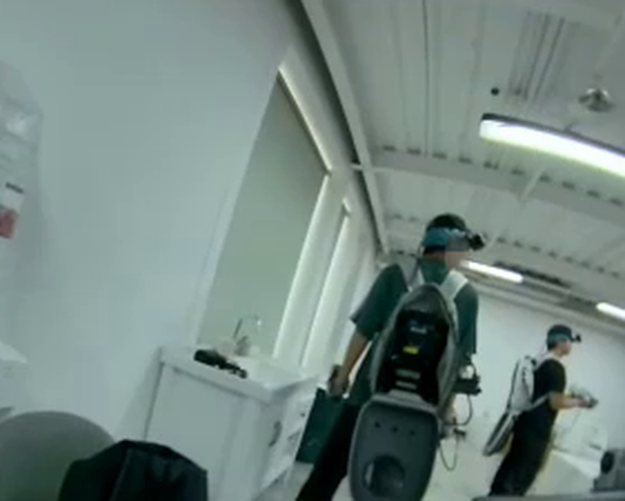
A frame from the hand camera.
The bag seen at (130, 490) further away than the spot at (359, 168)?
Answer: no
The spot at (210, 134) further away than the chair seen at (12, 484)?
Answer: yes
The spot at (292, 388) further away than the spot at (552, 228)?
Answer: no
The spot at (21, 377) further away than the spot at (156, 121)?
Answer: no
